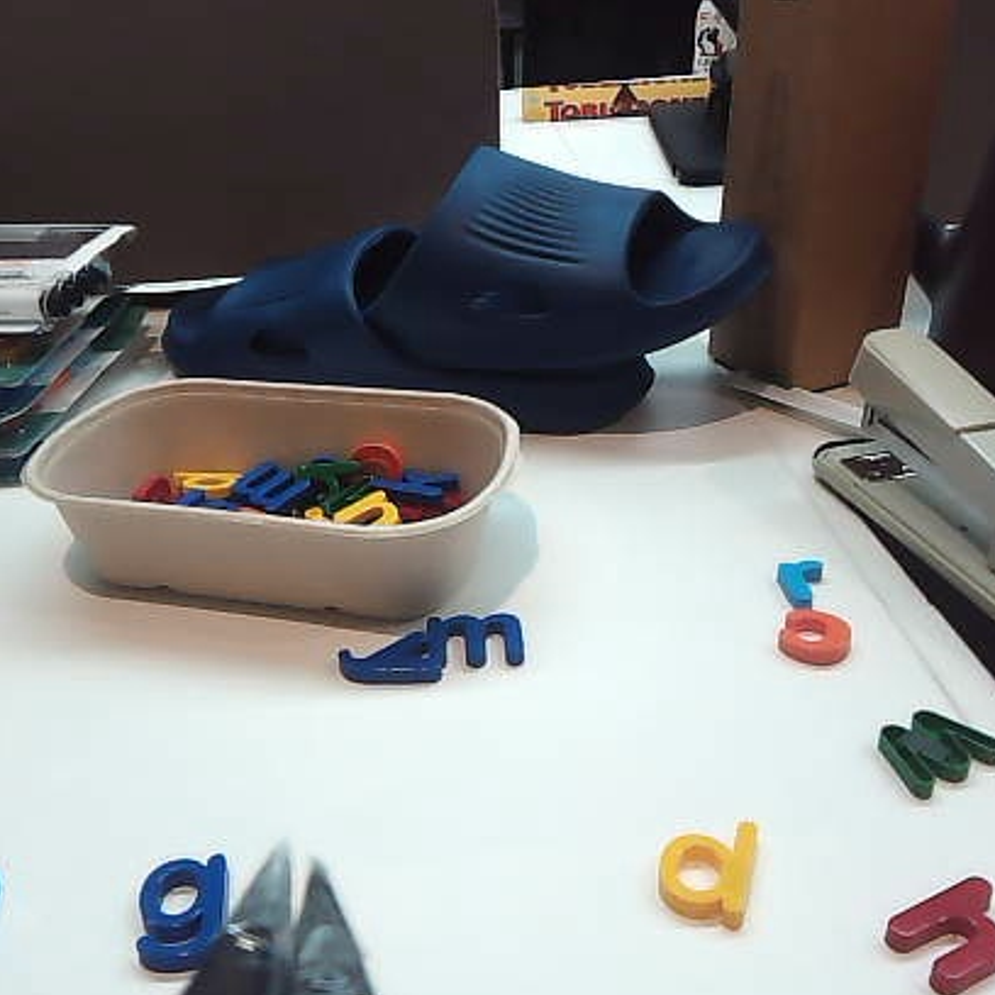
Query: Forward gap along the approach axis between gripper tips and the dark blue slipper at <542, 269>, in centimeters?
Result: 41.1
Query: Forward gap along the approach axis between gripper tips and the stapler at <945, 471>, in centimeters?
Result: 28.6
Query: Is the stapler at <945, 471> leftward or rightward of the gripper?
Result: right
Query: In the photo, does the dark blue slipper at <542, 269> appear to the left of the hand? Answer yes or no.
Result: No
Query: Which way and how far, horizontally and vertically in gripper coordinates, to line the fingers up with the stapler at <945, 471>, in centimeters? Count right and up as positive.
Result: [20.2, -13.3]
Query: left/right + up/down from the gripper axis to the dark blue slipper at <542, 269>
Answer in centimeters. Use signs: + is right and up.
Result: [6.6, -10.6]
